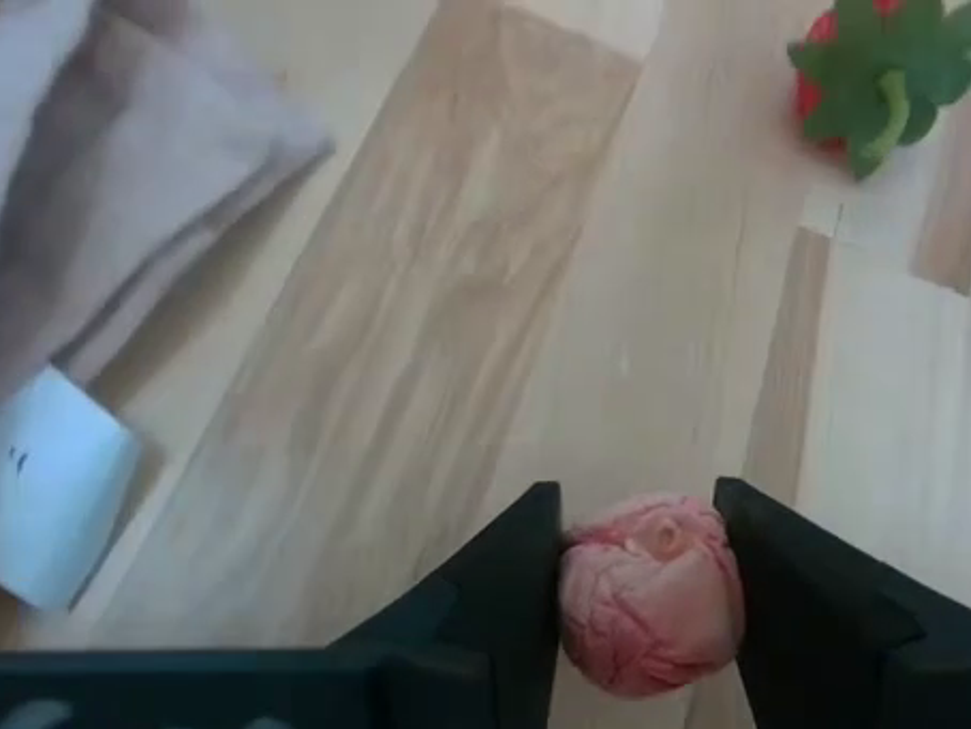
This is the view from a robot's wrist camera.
<question>To pick up the small pinkish-red berry, how wide is it across?</question>
<answer>Approx. 23 millimetres.</answer>
<question>Identify the one closer to the camera: the white tag or the red strawberry.</question>
<answer>The white tag.</answer>
<question>Can you tell how far the small pinkish-red berry is from the camera?</question>
<answer>Approx. 84 millimetres.</answer>
